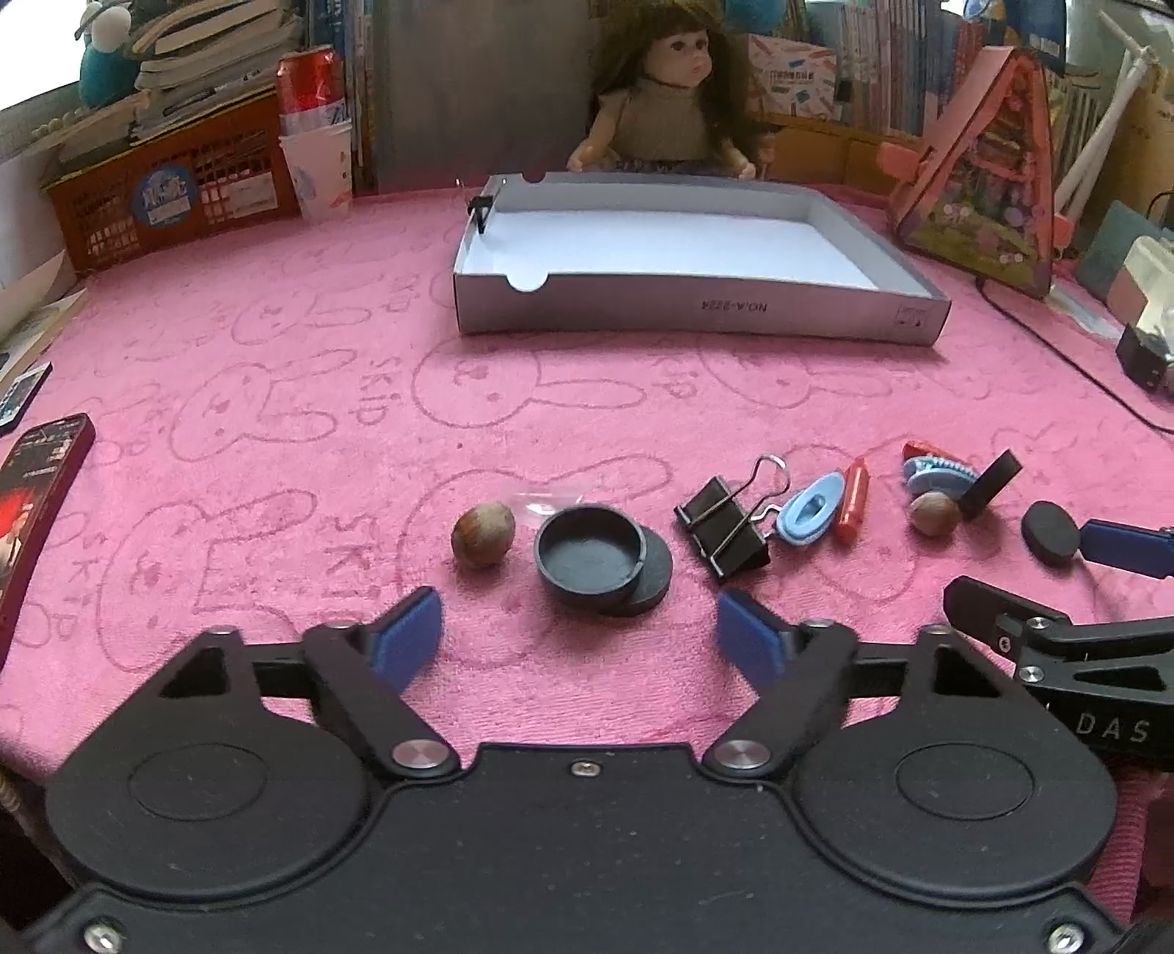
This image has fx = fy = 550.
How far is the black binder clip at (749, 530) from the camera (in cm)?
18.8
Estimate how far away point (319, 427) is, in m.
0.232
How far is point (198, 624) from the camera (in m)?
0.154
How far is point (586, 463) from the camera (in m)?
0.217
